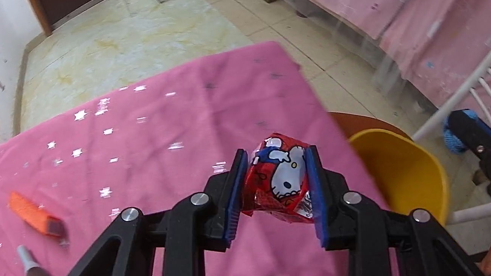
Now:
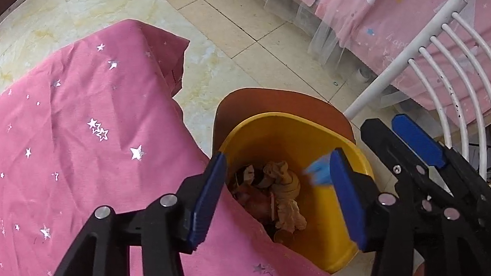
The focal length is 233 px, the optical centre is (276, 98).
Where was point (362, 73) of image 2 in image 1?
[420, 104]
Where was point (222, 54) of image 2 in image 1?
hidden
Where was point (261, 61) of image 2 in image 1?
[329, 90]
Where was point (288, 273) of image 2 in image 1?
hidden
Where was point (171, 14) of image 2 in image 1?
[241, 40]
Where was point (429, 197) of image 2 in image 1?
out of view
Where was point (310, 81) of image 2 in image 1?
[373, 110]
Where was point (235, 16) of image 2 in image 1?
[302, 46]
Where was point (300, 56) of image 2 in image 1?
[363, 86]
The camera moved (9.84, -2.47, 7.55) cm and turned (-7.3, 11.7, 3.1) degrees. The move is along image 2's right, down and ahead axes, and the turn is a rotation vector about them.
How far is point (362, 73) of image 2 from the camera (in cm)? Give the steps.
In image 1: (420, 104)
Lens distortion: too large to triangulate
Estimated depth: about 120.4 cm
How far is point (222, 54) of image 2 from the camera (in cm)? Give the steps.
In image 1: hidden, so can't triangulate
Estimated depth: about 115.4 cm
